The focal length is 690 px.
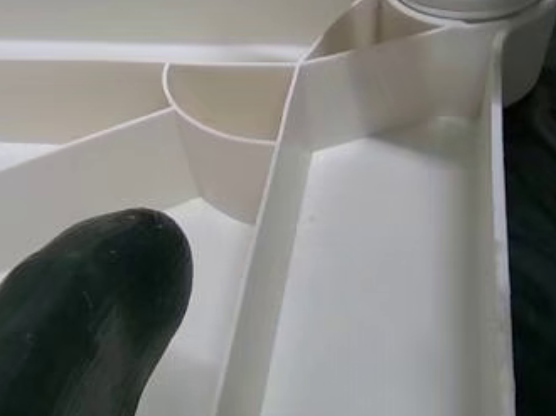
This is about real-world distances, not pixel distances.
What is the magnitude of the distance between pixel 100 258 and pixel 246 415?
6.3 cm

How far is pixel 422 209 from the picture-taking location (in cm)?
17.0

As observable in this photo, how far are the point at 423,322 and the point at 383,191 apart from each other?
0.041m

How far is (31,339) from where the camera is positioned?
0.066m

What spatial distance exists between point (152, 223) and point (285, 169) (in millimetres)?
72

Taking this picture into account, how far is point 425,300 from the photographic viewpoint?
15.2cm

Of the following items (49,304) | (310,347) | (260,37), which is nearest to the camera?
(49,304)

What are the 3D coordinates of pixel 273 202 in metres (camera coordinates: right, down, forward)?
(-0.001, -0.001, 0.152)

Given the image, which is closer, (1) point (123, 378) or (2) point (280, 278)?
(1) point (123, 378)

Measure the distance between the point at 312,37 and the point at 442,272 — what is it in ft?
0.280

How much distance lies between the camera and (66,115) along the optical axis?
0.684 ft

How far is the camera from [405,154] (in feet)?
0.602

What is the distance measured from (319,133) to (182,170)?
0.038 metres

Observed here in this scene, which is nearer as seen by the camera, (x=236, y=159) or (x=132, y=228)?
(x=132, y=228)

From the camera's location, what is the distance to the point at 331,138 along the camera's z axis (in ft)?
0.618

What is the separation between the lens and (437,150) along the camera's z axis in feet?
0.597

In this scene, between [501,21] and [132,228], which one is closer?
[132,228]

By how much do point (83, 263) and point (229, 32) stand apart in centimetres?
14.9

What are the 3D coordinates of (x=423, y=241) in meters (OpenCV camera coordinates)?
(0.035, 0.008, 0.163)

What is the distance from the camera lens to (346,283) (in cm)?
15.9

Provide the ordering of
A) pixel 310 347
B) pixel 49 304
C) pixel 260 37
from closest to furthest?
pixel 49 304
pixel 310 347
pixel 260 37

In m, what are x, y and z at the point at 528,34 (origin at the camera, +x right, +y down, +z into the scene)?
(0.066, -0.046, 0.174)

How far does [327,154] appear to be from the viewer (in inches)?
7.41
